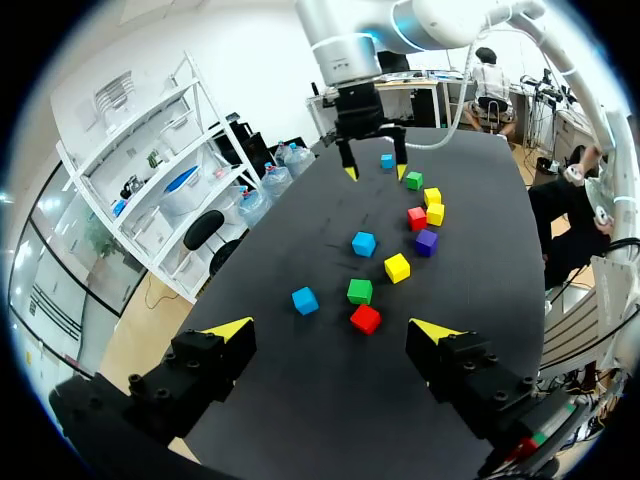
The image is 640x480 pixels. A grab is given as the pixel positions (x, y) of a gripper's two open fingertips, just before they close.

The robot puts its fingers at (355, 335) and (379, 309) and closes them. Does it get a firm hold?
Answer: Yes

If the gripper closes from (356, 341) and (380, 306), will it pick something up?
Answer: Yes

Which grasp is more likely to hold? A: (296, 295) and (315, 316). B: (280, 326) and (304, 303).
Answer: A

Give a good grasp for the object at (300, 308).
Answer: [[294, 310], [321, 296]]

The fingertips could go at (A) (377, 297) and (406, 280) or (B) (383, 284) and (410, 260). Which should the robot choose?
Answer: B

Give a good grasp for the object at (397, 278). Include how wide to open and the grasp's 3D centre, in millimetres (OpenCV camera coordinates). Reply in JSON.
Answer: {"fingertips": [[383, 279], [411, 265]], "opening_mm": 53, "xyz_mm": [110, 45, 328]}

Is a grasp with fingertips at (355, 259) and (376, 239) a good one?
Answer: Yes

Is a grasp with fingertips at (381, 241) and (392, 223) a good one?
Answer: No

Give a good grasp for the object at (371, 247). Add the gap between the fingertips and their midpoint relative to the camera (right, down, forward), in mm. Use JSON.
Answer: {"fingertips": [[344, 256], [384, 238]], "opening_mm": 81, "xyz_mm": [65, 5, 384]}

